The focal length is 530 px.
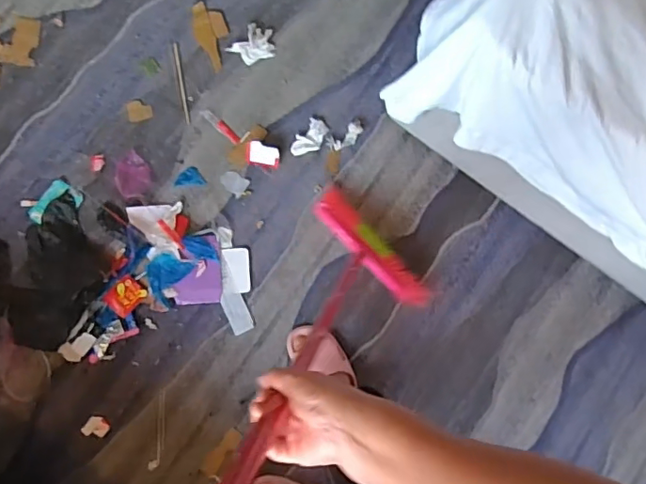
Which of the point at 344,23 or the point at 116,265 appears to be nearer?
the point at 116,265

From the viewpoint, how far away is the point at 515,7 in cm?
78.3

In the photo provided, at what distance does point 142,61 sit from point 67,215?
1.263 ft

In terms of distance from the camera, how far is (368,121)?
48.55 inches

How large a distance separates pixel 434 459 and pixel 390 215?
0.862 metres

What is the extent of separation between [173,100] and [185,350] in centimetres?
56.0

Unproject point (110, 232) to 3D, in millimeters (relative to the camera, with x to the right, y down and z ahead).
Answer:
(-456, -20, 1132)

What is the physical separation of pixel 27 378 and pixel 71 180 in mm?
421

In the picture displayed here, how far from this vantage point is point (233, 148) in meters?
1.198

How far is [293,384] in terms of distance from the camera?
461mm

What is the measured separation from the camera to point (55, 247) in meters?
1.115

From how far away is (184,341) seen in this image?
3.770ft

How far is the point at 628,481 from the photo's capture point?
1.220 meters

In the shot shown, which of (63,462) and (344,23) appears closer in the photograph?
(63,462)

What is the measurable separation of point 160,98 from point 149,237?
323mm

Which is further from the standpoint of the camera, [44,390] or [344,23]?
[344,23]

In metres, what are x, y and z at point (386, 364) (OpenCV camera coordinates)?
(0.140, 0.271, 1.187)

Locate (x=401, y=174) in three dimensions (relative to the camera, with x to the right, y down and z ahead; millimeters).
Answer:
(180, -156, 1232)

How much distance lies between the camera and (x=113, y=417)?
3.656ft

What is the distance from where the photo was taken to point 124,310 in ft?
3.662

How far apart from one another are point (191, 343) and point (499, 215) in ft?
2.461
